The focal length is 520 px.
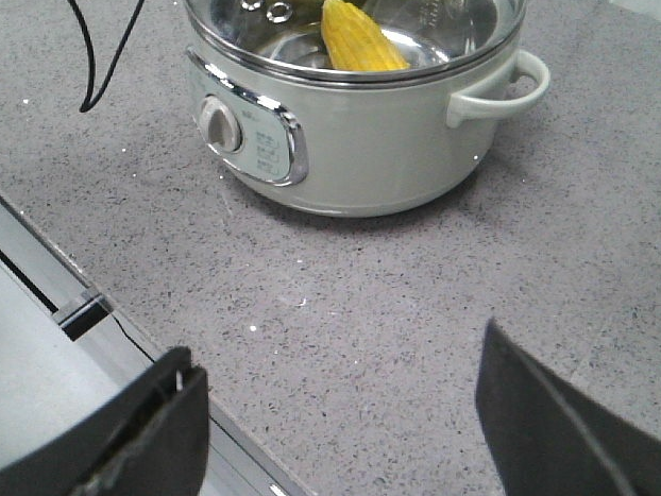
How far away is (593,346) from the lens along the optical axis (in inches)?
13.88

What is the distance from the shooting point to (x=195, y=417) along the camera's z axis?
0.354 ft

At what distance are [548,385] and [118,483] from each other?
7.0 centimetres

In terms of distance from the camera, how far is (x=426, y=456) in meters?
0.308

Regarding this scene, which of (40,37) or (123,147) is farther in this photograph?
(40,37)

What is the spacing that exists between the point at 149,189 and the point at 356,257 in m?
0.183

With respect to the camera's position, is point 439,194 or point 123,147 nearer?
point 439,194

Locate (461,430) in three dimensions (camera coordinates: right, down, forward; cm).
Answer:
(7.9, 10.9, 31.8)

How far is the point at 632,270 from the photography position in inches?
15.40

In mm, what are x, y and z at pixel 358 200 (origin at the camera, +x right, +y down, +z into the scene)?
(20, -34, 368)

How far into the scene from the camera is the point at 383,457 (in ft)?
1.009

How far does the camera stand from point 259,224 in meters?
0.412

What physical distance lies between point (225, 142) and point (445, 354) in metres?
0.206

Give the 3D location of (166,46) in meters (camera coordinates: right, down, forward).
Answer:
(-0.176, -0.217, 0.561)

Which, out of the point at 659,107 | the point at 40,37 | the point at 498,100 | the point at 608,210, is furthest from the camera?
the point at 40,37

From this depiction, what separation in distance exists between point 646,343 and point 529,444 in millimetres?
320

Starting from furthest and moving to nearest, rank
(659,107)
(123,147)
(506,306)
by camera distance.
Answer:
(659,107) → (123,147) → (506,306)

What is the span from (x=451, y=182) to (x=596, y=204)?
135 mm

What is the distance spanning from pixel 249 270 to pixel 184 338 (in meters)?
0.067

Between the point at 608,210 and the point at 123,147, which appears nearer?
the point at 608,210

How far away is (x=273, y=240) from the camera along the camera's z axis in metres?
0.403

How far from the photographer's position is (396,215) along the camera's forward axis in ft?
1.378

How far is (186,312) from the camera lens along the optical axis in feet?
1.192
